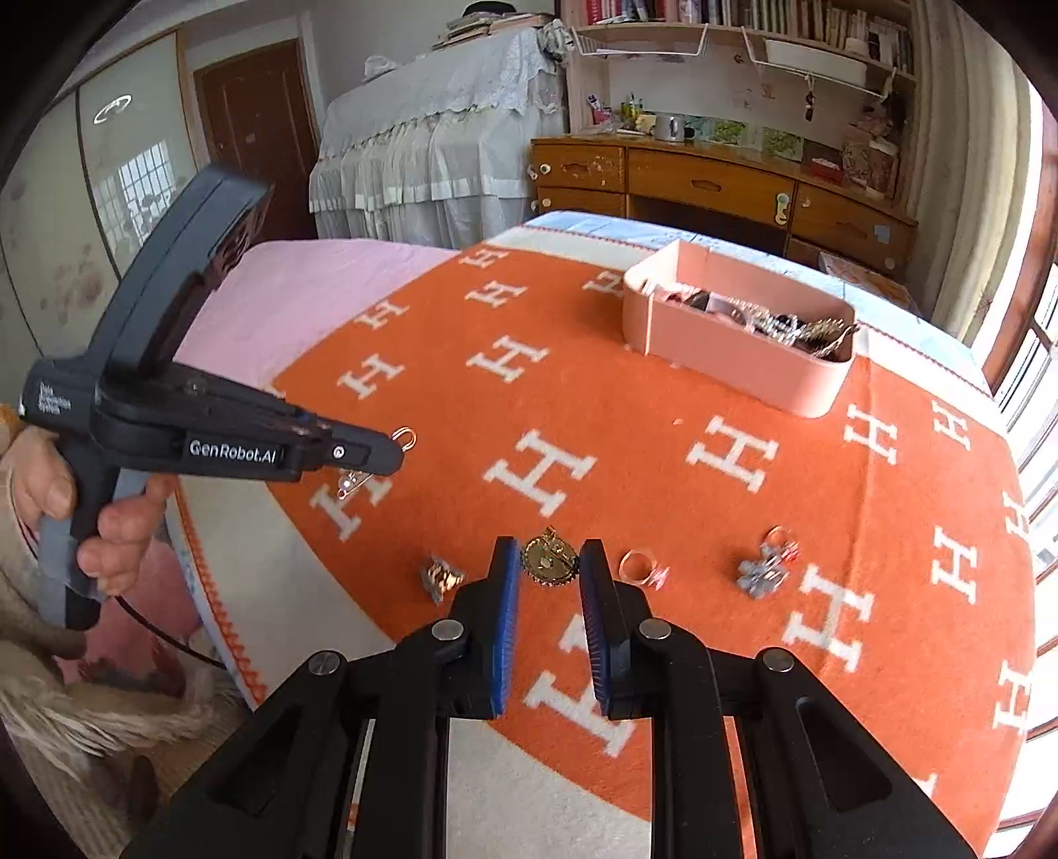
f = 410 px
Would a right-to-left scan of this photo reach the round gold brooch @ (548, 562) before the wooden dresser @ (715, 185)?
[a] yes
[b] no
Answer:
b
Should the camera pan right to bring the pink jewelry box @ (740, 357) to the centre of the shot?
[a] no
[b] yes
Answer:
b
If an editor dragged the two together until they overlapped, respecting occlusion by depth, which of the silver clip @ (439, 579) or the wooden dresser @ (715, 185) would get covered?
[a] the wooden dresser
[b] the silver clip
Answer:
a
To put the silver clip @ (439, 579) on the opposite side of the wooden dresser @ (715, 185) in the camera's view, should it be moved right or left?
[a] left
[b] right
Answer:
b
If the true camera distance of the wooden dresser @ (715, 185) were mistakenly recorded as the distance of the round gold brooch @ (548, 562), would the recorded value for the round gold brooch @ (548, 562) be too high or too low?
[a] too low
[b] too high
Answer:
b
